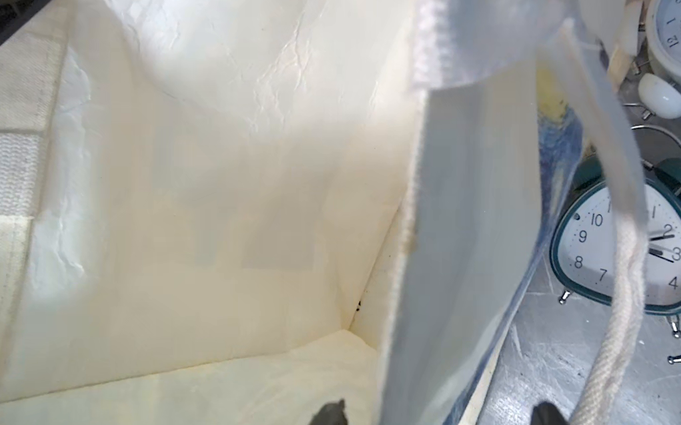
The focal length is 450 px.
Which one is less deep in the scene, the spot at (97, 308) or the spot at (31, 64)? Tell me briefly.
That's the spot at (31, 64).
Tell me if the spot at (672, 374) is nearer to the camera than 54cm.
Yes
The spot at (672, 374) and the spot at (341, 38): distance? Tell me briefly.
It comes to 30.3cm.
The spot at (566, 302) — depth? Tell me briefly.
Around 30.8cm.
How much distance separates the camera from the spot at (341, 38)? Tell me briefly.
Its depth is about 30.2cm.
